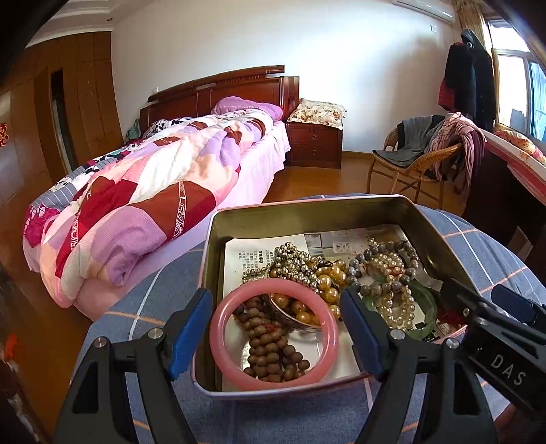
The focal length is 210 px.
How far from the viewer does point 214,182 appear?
22.84 inches

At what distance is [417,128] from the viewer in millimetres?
987

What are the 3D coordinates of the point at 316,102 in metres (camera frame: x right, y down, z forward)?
(0.406, -1.310, 1.742)

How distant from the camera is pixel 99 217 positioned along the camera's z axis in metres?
0.489

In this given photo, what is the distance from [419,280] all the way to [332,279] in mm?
84

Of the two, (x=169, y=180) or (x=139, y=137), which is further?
(x=139, y=137)

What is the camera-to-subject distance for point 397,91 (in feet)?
5.155

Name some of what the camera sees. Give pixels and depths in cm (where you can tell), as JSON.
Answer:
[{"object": "pink bangle", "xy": [273, 333]}, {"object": "open metal tin", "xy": [433, 239], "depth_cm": 15.4}]

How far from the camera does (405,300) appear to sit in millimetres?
134

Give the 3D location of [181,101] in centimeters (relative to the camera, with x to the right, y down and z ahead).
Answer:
(-109.3, -156.9, 190.3)

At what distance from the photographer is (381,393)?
44 mm

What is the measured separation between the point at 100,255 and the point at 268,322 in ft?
1.403

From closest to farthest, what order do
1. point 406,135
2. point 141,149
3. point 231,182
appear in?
point 231,182, point 141,149, point 406,135

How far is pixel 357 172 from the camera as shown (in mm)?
1862

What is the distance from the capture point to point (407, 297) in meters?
0.134

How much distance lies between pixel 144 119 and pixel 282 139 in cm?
195.5

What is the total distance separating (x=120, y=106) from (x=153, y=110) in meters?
0.938

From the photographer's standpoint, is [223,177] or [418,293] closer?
[418,293]
